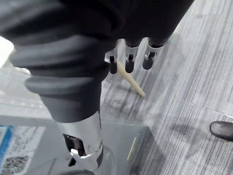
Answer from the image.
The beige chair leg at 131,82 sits 452 mm from the camera.
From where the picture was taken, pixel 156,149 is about 519 mm away.
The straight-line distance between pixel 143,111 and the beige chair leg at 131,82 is 224 mm.
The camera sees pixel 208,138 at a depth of 443 mm.
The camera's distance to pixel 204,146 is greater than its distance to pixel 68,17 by 405 mm.
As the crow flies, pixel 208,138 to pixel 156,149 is 214 mm.
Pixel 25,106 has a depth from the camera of 177 mm.
